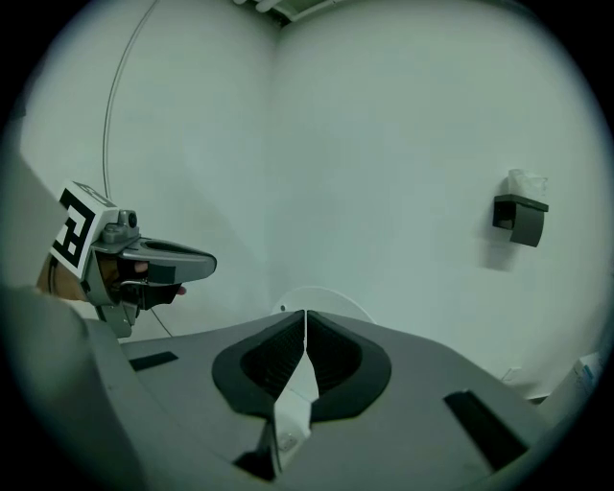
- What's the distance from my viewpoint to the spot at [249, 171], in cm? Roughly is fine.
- about 70 cm
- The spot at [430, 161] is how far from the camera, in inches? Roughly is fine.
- about 14 in
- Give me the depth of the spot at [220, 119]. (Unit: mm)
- about 498 mm
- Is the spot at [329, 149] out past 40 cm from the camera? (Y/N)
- Y
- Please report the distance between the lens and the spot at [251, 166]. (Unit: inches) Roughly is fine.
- about 28 in
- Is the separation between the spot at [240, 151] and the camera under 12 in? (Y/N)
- N
